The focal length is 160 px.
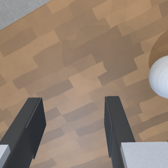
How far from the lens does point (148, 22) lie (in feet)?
0.814

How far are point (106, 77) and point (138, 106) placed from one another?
84 mm

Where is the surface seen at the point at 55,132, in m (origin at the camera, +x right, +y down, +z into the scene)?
(-0.056, 0.097, 0.325)

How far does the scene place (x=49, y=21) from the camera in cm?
25.5

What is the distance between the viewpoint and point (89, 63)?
275mm

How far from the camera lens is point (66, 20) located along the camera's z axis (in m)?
0.254

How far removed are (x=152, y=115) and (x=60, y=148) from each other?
19.8cm

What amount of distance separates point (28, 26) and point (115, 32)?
13.9cm

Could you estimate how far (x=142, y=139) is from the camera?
0.321 m

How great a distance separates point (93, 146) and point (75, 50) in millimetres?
199

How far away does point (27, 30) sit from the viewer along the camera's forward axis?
0.857ft

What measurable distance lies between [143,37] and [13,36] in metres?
0.210

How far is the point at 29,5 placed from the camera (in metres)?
1.033

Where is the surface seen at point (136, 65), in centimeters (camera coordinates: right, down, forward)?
(8.9, -3.1, 27.2)

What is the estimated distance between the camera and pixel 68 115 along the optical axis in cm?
31.1

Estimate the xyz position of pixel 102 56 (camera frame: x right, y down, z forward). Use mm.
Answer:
(30, -46, 270)

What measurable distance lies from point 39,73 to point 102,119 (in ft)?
0.474

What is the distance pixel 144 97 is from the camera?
0.954 ft
